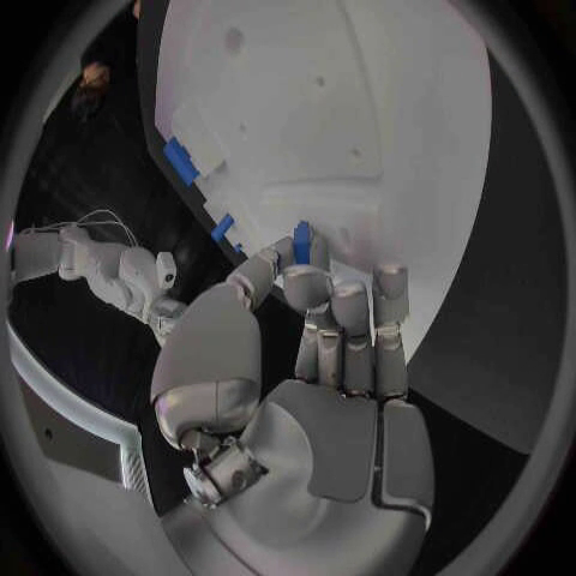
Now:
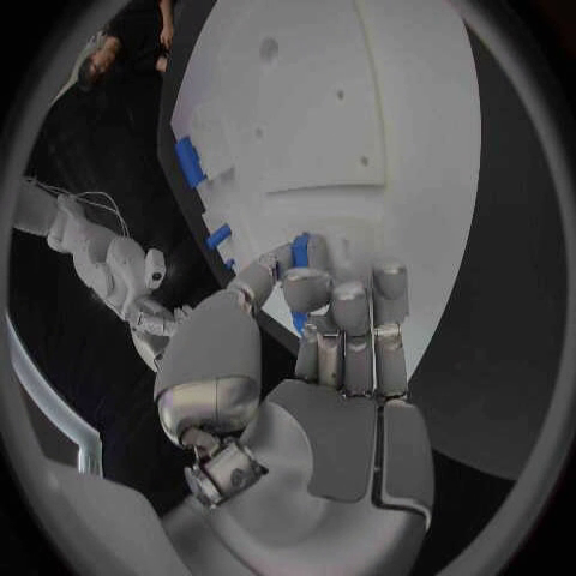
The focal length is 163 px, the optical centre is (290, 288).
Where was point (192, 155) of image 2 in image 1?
[182, 154]
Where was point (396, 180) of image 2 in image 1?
[394, 169]
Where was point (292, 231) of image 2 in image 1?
[293, 218]
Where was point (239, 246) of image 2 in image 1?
[244, 232]
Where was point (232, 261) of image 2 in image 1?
[239, 244]
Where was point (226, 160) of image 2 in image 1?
[216, 156]
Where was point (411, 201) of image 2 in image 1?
[411, 190]
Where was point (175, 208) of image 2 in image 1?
[177, 199]
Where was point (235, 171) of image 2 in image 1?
[227, 164]
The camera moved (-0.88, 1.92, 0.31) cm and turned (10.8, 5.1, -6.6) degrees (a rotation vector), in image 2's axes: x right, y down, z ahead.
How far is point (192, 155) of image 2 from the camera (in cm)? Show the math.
Same point in image 1: (182, 154)
Lens distortion: too large to triangulate
Estimated depth: about 16.8 cm
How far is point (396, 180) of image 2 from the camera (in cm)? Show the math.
Same point in image 1: (394, 169)
Lens distortion: too large to triangulate
Estimated depth: about 7.0 cm
